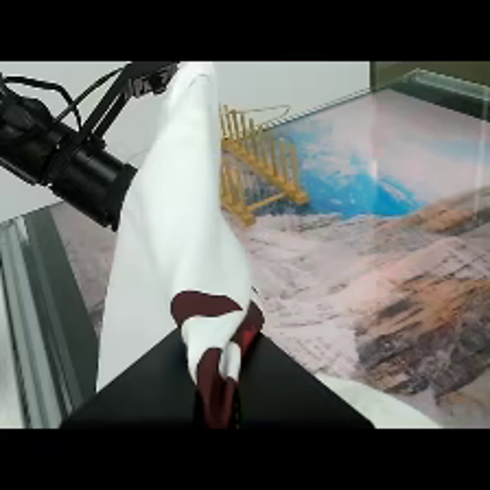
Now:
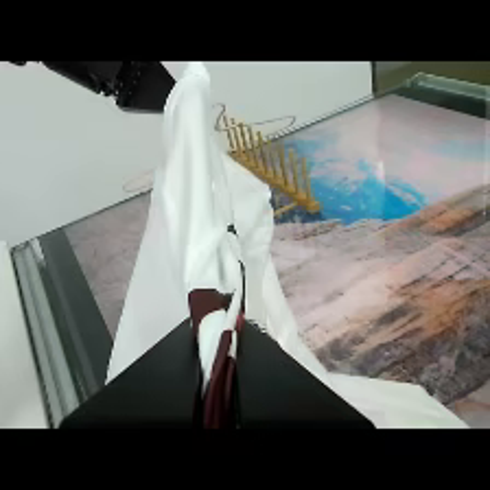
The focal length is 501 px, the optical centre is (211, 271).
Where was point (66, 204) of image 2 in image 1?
hidden
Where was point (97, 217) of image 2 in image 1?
hidden
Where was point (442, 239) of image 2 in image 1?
[443, 238]
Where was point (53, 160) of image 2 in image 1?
hidden
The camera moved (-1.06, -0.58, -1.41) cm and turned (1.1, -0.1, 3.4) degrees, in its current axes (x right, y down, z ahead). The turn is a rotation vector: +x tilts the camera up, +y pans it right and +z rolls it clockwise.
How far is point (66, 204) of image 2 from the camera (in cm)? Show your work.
Same point in image 1: hidden, so can't triangulate
Depth ≈ 105.5 cm
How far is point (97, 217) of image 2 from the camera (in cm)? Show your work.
Same point in image 1: hidden, so can't triangulate
Depth ≈ 105.4 cm
